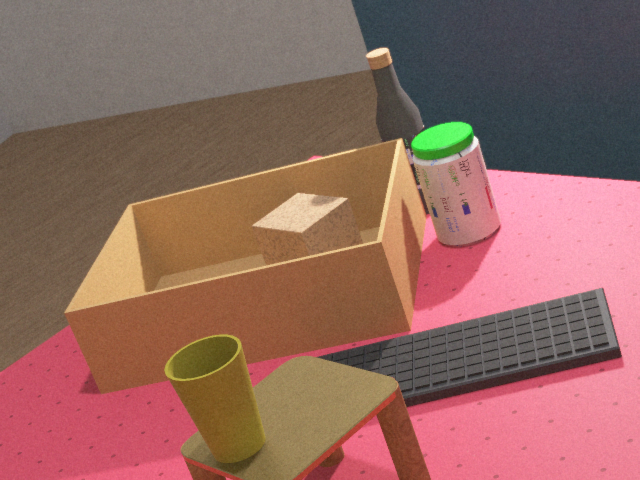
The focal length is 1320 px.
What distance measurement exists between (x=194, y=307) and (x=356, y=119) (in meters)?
3.56

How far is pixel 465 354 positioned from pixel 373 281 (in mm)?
150

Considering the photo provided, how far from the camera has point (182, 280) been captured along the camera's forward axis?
185.3 centimetres

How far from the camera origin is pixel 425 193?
5.475ft

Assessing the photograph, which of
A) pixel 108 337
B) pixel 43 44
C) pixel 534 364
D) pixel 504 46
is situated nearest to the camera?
pixel 534 364

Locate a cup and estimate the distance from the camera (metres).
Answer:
(218,396), 1.140 metres

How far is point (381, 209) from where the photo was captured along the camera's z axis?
1.79 m

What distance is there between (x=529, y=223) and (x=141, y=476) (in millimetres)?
593

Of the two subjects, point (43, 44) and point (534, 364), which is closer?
point (534, 364)

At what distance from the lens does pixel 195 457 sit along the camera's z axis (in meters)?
1.21

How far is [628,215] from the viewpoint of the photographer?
5.296 ft

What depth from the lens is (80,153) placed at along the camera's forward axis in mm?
5784

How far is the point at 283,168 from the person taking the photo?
1.78 m

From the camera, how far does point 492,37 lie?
6.552 feet

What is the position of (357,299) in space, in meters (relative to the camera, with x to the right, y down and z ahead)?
(0.043, 0.069, 1.521)

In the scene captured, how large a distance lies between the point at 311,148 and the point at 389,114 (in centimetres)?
319.7

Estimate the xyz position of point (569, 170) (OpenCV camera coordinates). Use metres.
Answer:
(0.385, -0.107, 2.029)

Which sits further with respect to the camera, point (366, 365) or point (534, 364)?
point (366, 365)

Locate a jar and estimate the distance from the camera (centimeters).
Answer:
(455, 184), 163.5 centimeters
